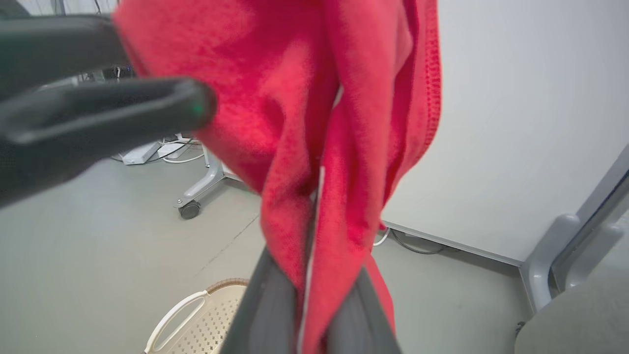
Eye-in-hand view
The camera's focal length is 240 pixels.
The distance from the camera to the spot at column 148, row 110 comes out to eight centimetres.
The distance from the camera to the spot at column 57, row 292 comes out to fifty-five centimetres.
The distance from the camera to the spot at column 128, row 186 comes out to ninety-one centimetres.
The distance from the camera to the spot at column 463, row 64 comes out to forty-two centimetres.
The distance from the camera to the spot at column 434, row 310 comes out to fifty-four centimetres.
